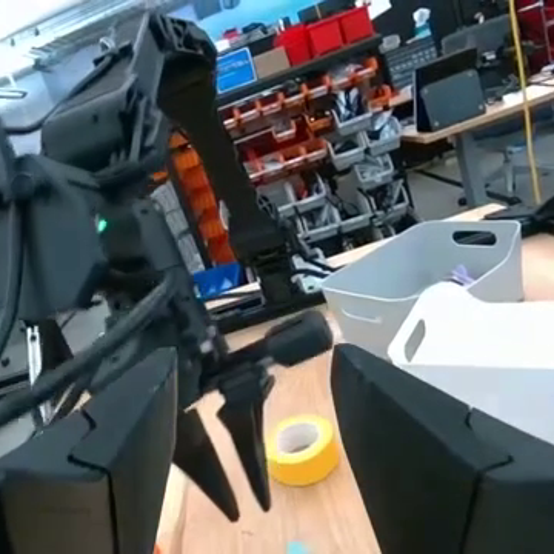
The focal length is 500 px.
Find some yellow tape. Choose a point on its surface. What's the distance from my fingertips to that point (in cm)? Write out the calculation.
Where the fingertips would meet: pixel (253, 364), depth ≈ 10.9 cm
Yellow tape: pixel (303, 453), depth ≈ 40.4 cm
Ahead = object depth − fingertip depth = 40.4 − 10.9 = 29.5 cm
Right of the fingertips ≈ 7.0 cm
Down from the fingertips ≈ 12.3 cm
Straight-line distance = √(ahead² + right² + down²) = √(29.5² + 7.0² + 12.3²) = 32.7 cm
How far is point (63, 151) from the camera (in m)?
0.310
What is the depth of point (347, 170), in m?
2.267
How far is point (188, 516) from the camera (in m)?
0.420
